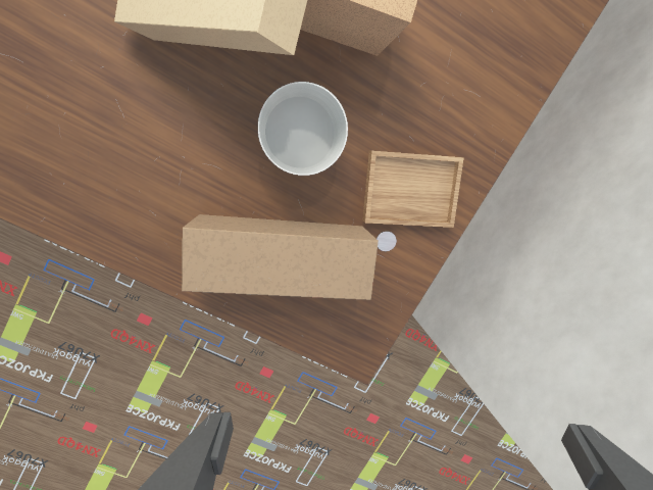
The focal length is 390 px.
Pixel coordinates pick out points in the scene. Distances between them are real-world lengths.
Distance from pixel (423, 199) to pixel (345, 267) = 5 inches
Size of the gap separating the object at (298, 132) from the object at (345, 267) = 2 inches
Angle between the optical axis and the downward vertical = 15 deg
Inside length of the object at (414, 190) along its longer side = 4 inches
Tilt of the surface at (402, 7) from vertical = 90 deg
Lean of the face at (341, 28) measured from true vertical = 0 deg
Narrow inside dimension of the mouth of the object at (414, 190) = 3 inches
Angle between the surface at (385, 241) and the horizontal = 0 deg
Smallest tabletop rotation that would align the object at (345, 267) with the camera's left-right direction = 5 deg
